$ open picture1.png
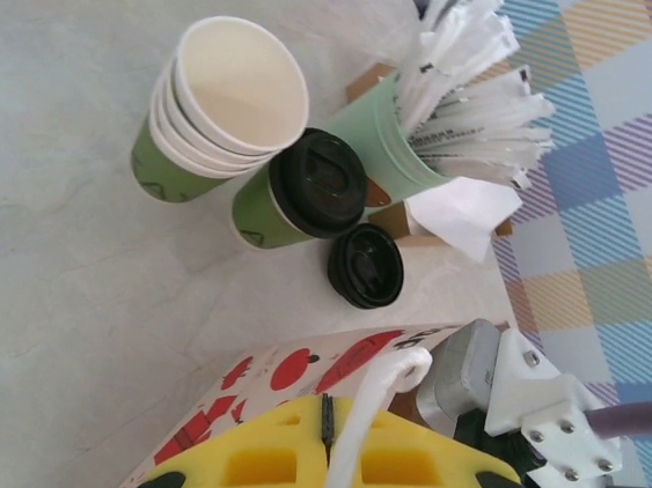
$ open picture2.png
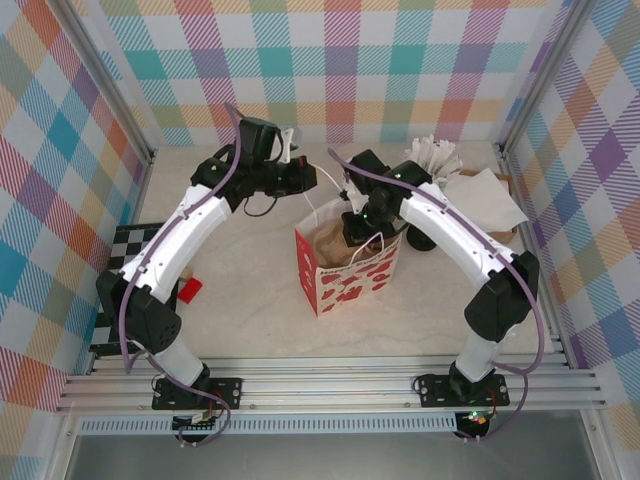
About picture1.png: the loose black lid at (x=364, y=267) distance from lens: 19.2 inches
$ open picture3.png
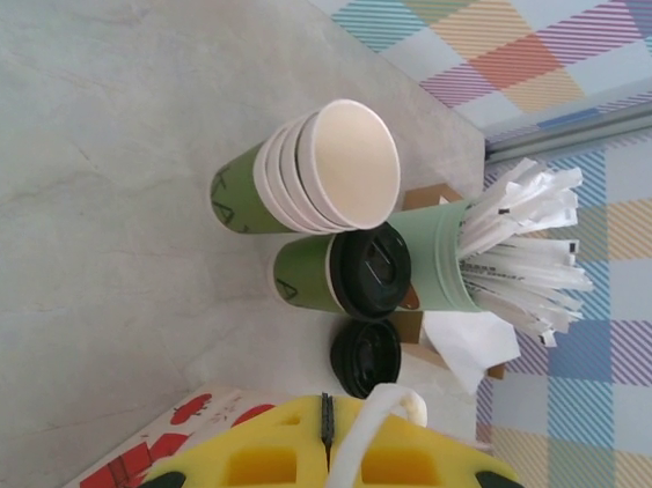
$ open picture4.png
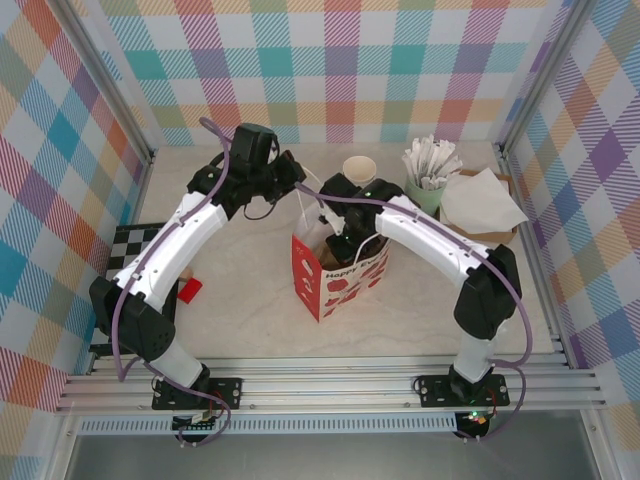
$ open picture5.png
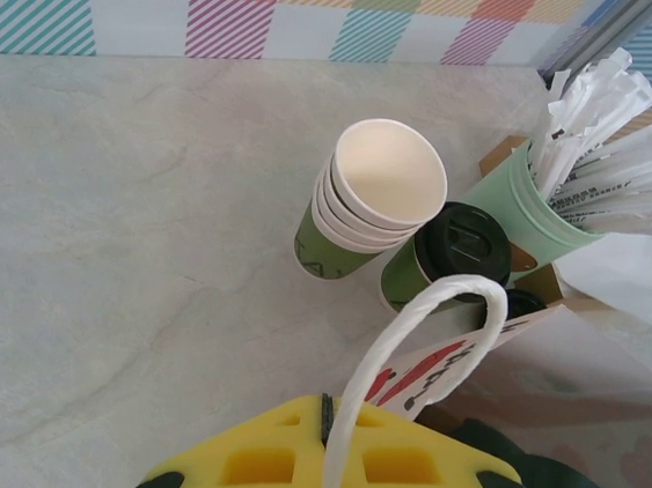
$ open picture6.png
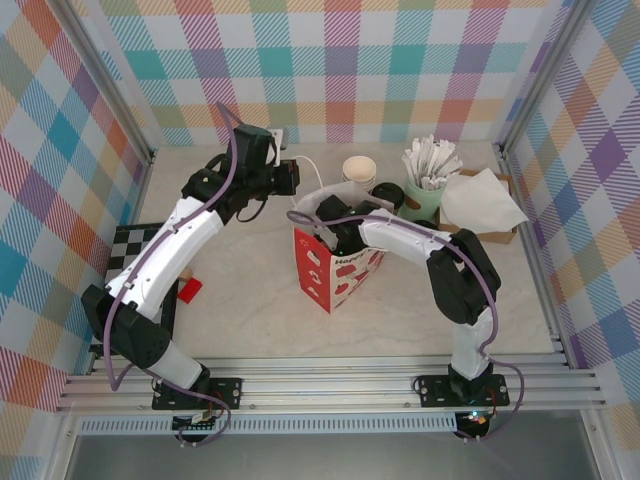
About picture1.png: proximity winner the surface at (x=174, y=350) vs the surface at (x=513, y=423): the surface at (x=513, y=423)
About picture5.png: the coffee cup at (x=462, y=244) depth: 14.4 inches
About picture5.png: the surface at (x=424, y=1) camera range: 21.0 inches
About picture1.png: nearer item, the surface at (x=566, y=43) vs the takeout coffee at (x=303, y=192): the takeout coffee at (x=303, y=192)
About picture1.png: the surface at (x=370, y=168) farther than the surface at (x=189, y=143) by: 4.5 inches
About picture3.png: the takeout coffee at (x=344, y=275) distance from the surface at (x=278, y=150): 4.3 inches
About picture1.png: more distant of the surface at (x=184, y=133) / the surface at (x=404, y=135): the surface at (x=404, y=135)
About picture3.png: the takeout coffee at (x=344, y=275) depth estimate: 13.9 inches
